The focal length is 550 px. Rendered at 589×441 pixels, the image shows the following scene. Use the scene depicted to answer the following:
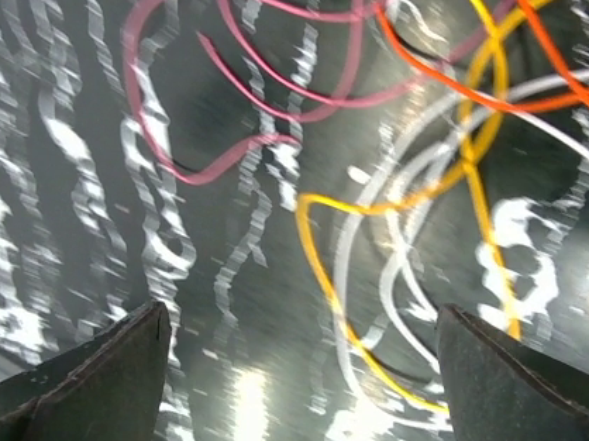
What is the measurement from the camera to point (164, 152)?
0.250 metres

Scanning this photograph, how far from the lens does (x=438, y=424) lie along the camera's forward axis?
222 mm

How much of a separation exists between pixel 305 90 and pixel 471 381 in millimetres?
122

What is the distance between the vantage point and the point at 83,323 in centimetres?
33.2

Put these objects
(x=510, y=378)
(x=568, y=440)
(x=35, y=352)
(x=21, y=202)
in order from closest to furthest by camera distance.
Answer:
(x=568, y=440) → (x=510, y=378) → (x=21, y=202) → (x=35, y=352)

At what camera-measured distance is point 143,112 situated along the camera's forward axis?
248mm

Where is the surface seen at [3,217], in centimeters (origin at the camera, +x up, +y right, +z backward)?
(0.2, -17.6, -33.7)

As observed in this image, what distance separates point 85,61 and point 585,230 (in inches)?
8.60

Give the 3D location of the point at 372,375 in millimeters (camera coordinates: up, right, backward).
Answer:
(-66, 33, -231)

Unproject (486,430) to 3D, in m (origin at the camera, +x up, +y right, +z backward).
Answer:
(-0.042, 0.038, -0.107)

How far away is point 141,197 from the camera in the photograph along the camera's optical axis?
0.268 metres

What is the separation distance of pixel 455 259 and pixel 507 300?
23mm

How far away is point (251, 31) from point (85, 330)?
21.8 cm

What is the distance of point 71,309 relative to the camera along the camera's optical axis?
0.334 meters

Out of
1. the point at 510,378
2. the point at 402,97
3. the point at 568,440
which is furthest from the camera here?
the point at 402,97

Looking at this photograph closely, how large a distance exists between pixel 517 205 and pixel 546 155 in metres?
0.018

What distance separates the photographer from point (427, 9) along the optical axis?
17.1 centimetres

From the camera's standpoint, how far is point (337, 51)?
0.191m

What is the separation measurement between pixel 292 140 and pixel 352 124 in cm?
2.6

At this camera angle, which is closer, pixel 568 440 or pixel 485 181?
pixel 568 440

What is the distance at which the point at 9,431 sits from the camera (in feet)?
0.229

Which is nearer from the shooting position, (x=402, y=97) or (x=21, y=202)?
(x=402, y=97)

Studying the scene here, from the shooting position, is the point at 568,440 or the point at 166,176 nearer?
the point at 568,440
